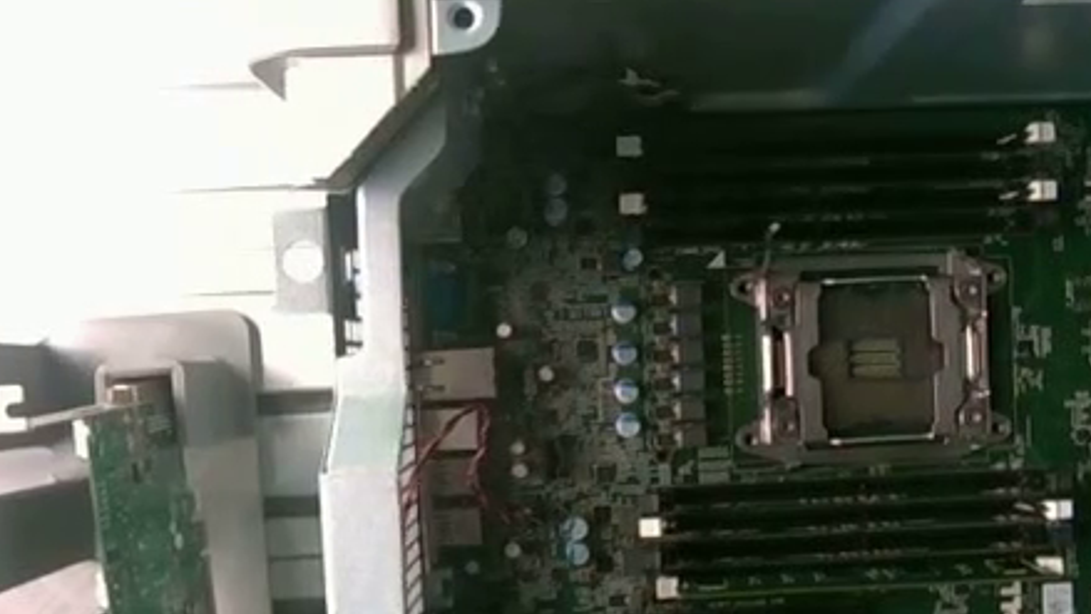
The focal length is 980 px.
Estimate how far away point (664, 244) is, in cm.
35.8
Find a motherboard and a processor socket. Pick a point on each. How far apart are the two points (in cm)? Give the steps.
Motherboard: pixel (828, 458), depth: about 36.0 cm
Processor socket: pixel (873, 341), depth: about 36.0 cm
Offset across the image: about 4.6 cm
Depth offset = 36.0 - 36.0 = 0.0 cm
Straight-line distance = sqrt(offset across the image^2 + depth offset^2) = sqrt(4.6^2 + 0.0^2) = 4.6 cm
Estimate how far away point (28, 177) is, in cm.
37.1
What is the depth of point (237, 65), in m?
0.371
